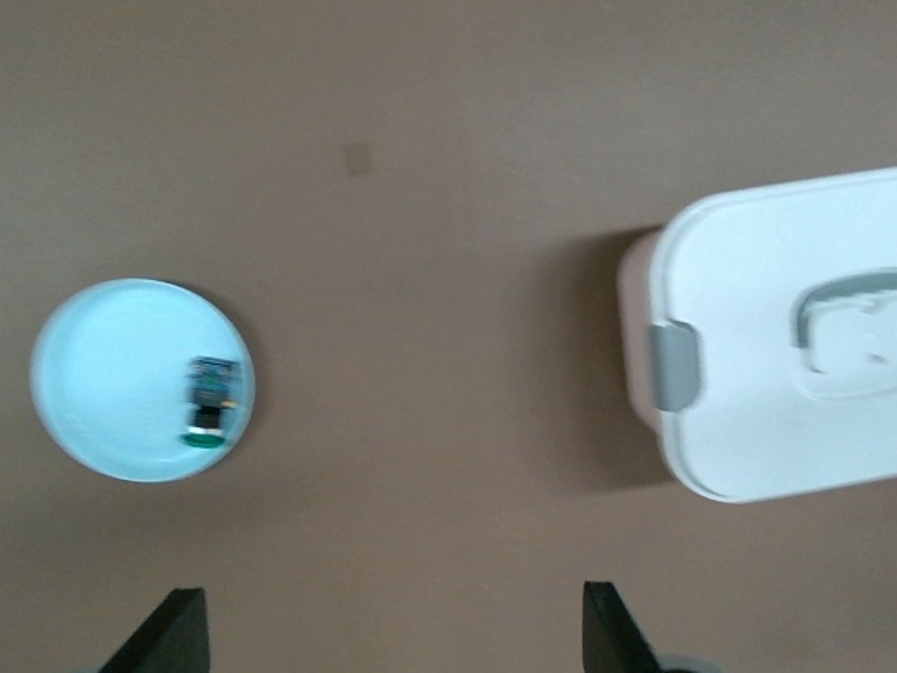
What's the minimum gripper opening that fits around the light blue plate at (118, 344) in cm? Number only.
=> 19.2
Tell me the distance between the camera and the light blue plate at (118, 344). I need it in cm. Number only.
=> 57.1
